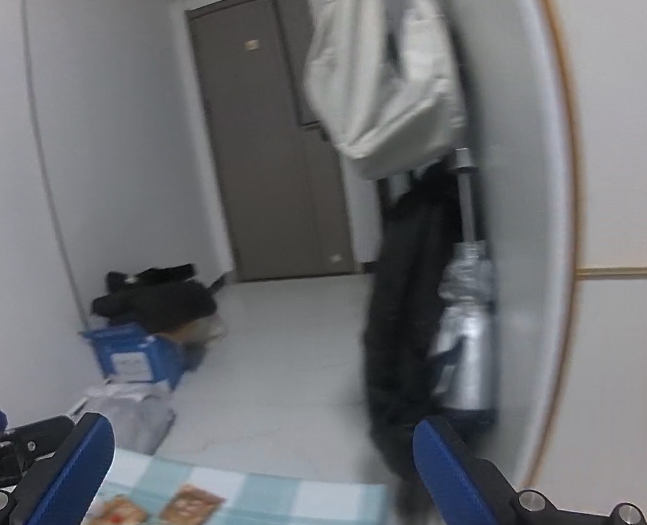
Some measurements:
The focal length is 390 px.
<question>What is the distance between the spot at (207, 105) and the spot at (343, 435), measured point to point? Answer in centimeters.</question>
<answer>227 centimeters</answer>
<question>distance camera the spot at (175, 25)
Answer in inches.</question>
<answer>89 inches</answer>
